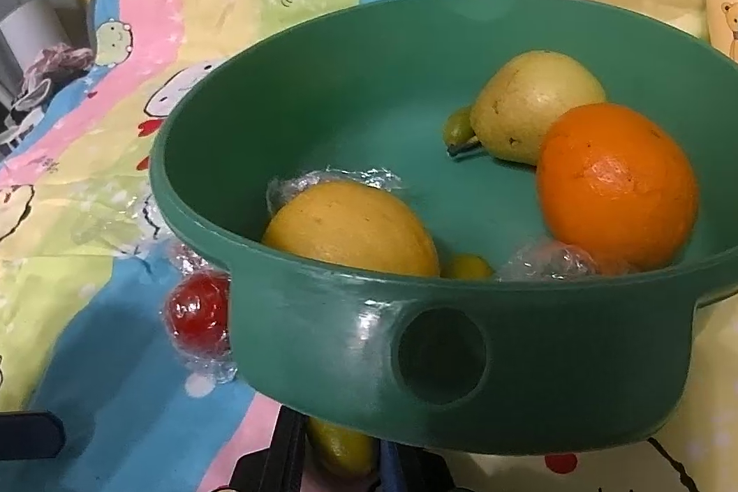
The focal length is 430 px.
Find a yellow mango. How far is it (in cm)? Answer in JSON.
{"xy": [349, 232], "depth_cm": 11.2}
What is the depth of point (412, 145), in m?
0.208
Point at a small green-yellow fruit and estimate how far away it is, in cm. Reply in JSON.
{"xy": [338, 449], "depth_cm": 10.9}
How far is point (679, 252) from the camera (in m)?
0.111
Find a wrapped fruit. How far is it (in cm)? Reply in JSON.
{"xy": [558, 264], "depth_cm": 11.2}
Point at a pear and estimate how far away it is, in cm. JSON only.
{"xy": [538, 106], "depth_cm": 14.7}
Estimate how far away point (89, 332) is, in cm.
18.4
